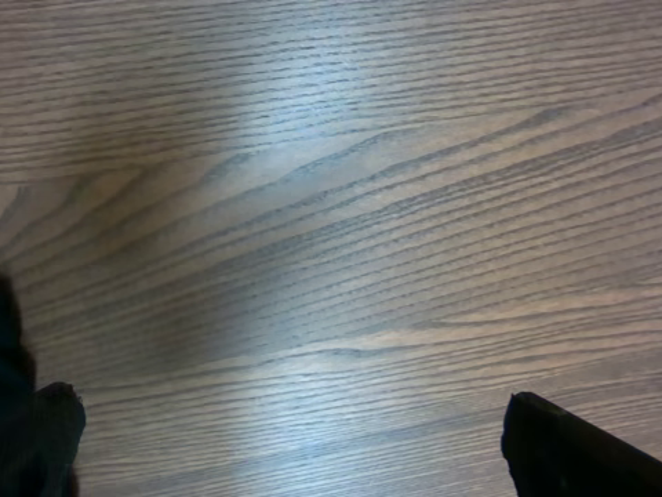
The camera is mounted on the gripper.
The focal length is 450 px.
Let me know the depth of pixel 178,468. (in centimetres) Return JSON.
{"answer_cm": 27.9}
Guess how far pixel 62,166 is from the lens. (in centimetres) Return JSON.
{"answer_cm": 22.2}
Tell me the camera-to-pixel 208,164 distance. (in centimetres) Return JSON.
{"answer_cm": 23.8}
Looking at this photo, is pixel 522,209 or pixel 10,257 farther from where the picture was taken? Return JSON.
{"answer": "pixel 522,209"}
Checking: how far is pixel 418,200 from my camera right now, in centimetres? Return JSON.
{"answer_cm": 26.8}
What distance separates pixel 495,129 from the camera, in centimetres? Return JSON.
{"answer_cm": 26.7}
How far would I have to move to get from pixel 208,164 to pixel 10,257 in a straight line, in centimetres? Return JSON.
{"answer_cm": 11.9}
